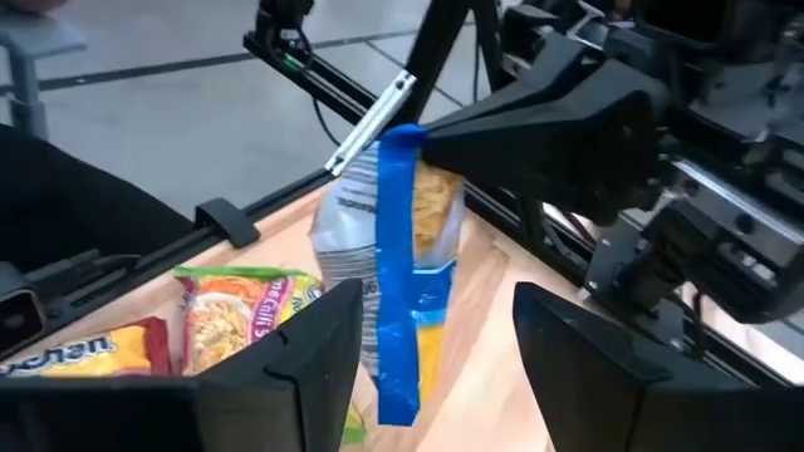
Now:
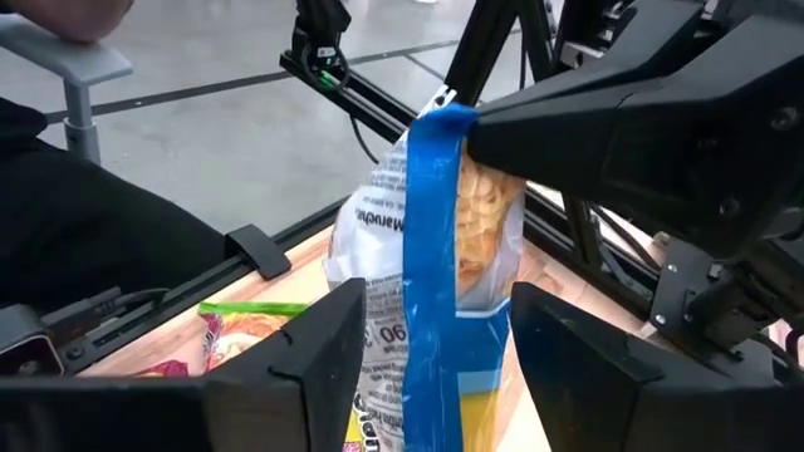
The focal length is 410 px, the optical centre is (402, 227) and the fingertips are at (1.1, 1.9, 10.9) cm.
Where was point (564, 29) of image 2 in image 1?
[504, 39]
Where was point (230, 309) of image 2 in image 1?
[205, 272]
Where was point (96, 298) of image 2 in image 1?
[75, 258]
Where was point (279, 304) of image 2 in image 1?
[252, 268]
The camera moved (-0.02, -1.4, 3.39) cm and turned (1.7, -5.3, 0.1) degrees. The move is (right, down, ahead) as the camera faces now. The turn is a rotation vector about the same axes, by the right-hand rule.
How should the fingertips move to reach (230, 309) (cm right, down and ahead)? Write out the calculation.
In image 1: (205, 272)
Lens distortion: small
With the camera's turn undone = (205, 272) rotated by (-1.7, 5.3, -0.1) degrees = (249, 283)
Shift in y = 283 - 309 = -26 px
Pixels from centre = 283 - 227 = 56 px
Depth = (focal length × move down - pixels from centre × move ahead) / shift = (410 × (-1.4) - 56 × 3.39) / (-26) = (-574 - 189.84) / (-26) = -763.84 / (-26) = 29.4 cm
Right of the camera = (x - centre x) × depth / focal length = (230 - 402) × 29.4 / 410 = -12.3 cm
Down from the camera = (y - centre y) × depth / focal length = (309 - 227) × 29.4 / 410 = 5.9 cm
Offset = (right, down, depth) - fingertips = (-12.3, 5.9, 29.4) - (1.1, 1.9, 10.9) = (-13.4, 4.0, 18.5) cm
Is that point where the fingertips would close? no
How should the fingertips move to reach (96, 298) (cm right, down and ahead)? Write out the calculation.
In image 1: (75, 258)
Lens distortion: small
With the camera's turn undone = (75, 258) rotated by (-1.7, 5.3, -0.1) degrees = (132, 268)
Shift in x = 132 - 96 = 36 px
Pixels from centre = 132 - 402 = -270 px
Depth = (focal length × move right - pixels from centre × move ahead) / shift = (410 × (-0.02) - (-270) × 3.39) / 36 = (-8.2 - (-915.3)) / 36 = 907.1 / 36 = 25.2 cm
Right of the camera ≈ -19.1 cm
Down from the camera ≈ 4.4 cm
Offset = (right, down, depth) - fingertips = (-19.1, 4.4, 25.2) - (1.1, 1.9, 10.9) = (-20.2, 2.5, 14.3) cm
Is that point where the fingertips would close? no
